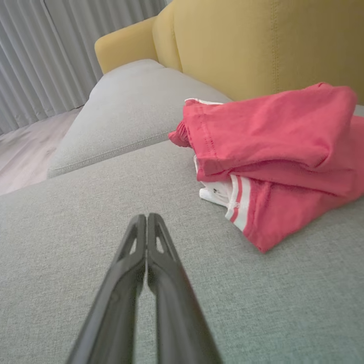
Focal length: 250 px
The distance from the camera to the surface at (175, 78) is 1052 millimetres.
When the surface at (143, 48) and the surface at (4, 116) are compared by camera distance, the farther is the surface at (4, 116).
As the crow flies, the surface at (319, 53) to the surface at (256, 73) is 126 millimetres.
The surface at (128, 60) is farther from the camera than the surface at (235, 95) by 1840 millimetres.
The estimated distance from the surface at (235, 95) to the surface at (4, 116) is 3794 millimetres.
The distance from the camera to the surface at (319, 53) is 561 millimetres.
